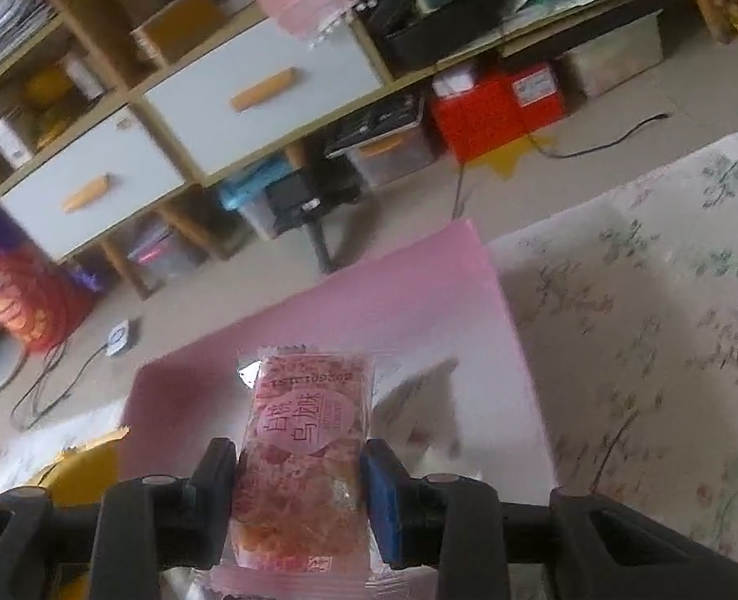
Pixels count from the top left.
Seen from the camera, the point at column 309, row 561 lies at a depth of 11.9 centimetres.
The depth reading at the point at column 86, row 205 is 103.4 centimetres.
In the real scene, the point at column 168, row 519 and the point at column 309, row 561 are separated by 3.9 centimetres, point to point.
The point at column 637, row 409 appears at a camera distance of 25.6 centimetres.
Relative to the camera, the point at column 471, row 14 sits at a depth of 86.2 centimetres.
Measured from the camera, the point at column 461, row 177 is 102.1 centimetres away.
